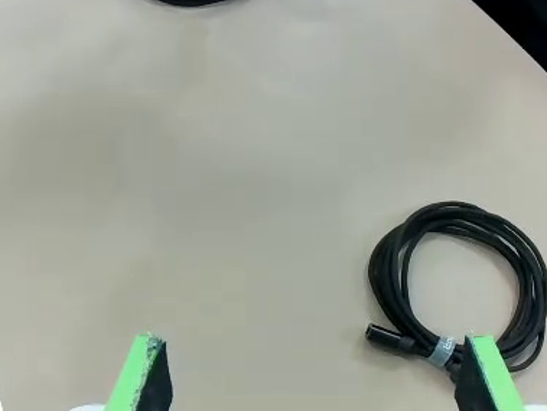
Straight-line distance, point (461, 42) to point (501, 175) (cm)? Format: JSON
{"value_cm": 19.4}
Which one is less deep in the scene, point (461, 42) or point (100, 116)? Format: JSON
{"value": "point (100, 116)"}
Judging from the image, how far is point (98, 81) from point (100, 116) (cm)? Format: JSON
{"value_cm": 4.8}
Tell me which of point (403, 20) and point (98, 81) is more distant from the lens. Format: JSON
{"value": "point (403, 20)"}
Estimate, in the real 3D scene, the distance from point (36, 121) to point (403, 20). Use cm. Format: JSON
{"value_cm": 40.1}
What depth would a depth sensor at the camera report for point (36, 121) (cm)? Format: JSON
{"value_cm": 42.8}
What depth does the camera see point (498, 71) at (cm)? Format: JSON
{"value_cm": 52.1}
